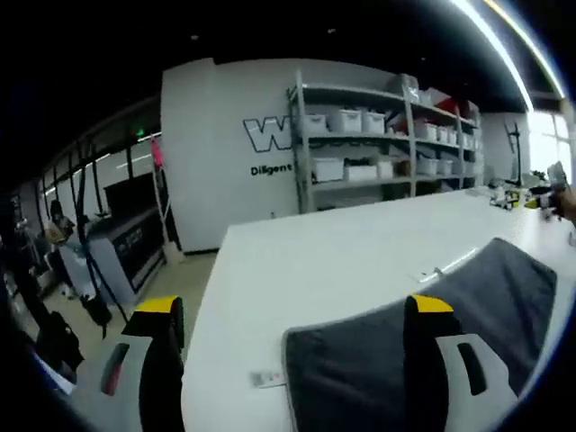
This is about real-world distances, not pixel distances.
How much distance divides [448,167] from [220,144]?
12.295 feet

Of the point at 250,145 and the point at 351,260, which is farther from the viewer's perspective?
the point at 250,145

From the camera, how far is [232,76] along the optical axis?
2.02 m

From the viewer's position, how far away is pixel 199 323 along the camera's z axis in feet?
0.90

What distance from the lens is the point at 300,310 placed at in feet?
1.00

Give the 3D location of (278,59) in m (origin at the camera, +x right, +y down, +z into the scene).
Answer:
(-0.184, -2.234, 2.081)

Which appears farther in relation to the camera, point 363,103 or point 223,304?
point 363,103

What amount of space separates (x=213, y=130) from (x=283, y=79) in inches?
47.51

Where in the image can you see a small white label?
(265, 379)

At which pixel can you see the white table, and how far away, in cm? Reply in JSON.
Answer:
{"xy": [333, 252], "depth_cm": 49.9}

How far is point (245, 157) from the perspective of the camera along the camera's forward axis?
2.34 m

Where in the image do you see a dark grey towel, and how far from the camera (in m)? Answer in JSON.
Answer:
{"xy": [360, 371], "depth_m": 0.167}

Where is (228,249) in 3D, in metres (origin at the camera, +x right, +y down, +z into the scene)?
(-0.202, 0.110, 0.582)

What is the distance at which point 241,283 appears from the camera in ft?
1.30

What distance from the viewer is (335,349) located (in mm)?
211

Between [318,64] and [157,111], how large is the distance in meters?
2.66

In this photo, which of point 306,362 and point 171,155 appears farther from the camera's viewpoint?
point 171,155

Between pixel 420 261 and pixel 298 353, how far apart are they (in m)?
0.35

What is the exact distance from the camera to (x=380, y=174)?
2.40 m

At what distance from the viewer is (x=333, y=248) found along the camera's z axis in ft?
1.69

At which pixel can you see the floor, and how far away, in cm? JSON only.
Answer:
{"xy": [171, 288], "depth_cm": 152.1}
